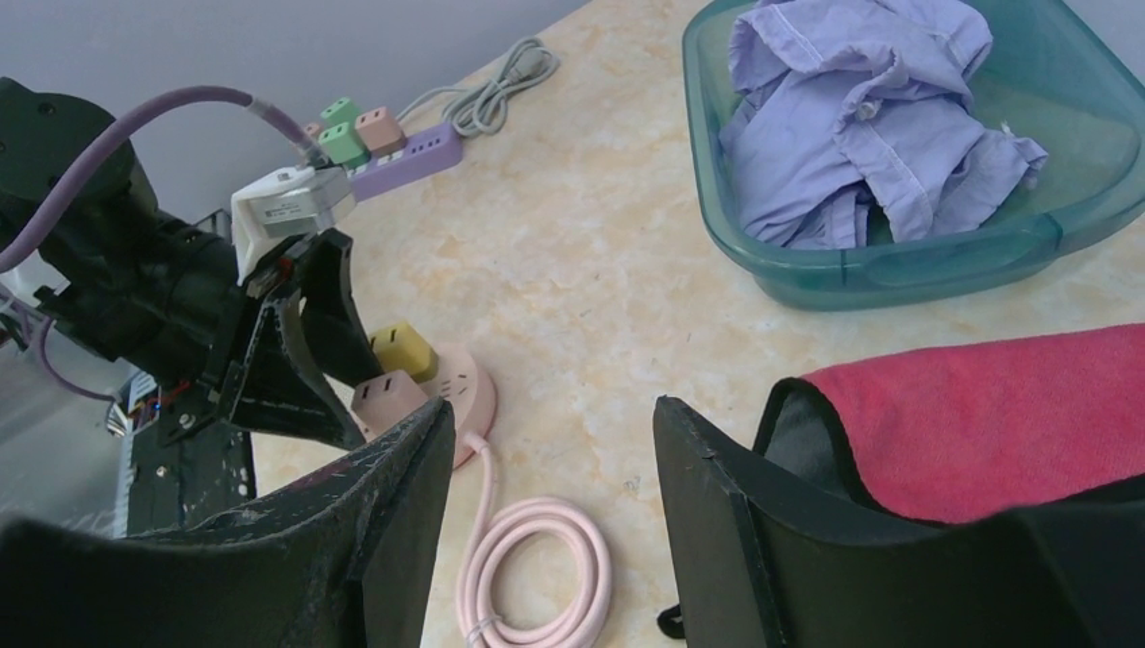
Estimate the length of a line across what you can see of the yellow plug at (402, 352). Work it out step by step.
Real size ~ 5.0 cm
Edges: (381, 329), (428, 380)
Apparent size = sqrt((428 - 381)**2 + (380 - 329)**2) = 69 px
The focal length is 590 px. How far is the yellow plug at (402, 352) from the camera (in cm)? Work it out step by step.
Distance from the camera = focal length * real size / apparent size = 590 * 5.0 / 69 = 42.8 cm
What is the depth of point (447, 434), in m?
0.139
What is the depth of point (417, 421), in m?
0.121
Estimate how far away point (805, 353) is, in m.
0.390
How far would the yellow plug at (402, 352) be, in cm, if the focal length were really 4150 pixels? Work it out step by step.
Distance from the camera = focal length * real size / apparent size = 4150 * 5.0 / 69 = 300.7 cm
